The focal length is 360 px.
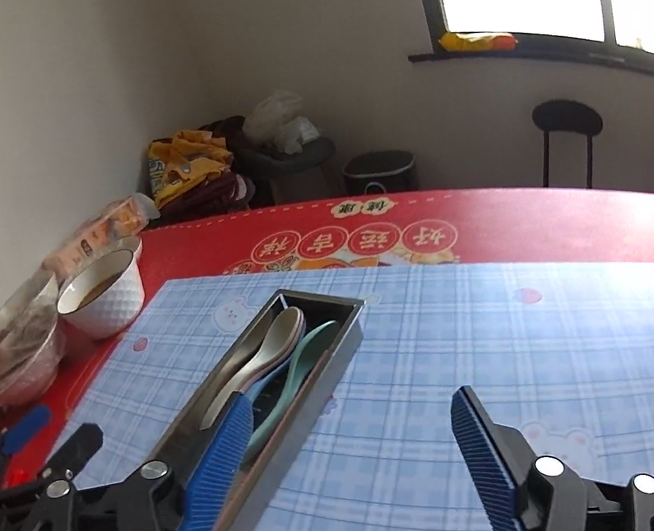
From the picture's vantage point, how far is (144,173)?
97.9cm

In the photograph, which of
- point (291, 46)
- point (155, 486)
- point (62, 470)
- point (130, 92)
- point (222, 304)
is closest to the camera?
point (155, 486)

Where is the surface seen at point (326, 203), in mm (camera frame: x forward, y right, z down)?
(604, -2, -105)

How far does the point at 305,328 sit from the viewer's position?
32.1cm

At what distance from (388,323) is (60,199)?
0.848 metres

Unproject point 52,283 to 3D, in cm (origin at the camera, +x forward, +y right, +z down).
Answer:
(52.9, -52.0, 1.4)

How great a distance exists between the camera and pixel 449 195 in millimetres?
528

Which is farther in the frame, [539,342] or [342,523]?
[539,342]

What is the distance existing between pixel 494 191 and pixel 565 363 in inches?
13.37

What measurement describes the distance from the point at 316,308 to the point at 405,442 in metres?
0.148

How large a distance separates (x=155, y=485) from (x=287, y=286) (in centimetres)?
36.5

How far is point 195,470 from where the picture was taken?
73 mm

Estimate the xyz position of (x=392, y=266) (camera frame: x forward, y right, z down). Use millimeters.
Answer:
(408, 76, 0)

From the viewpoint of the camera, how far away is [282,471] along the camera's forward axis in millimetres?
220

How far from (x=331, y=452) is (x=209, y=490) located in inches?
7.25

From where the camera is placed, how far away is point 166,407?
0.312m

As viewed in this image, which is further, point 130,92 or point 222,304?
point 130,92

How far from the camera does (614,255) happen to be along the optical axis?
0.325m

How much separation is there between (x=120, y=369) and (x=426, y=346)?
0.360 m

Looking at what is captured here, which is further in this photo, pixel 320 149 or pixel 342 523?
pixel 320 149

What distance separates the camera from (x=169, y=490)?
67 millimetres

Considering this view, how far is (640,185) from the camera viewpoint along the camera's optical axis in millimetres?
951

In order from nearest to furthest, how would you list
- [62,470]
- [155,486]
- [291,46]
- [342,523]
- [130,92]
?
[155,486] → [62,470] → [342,523] → [130,92] → [291,46]
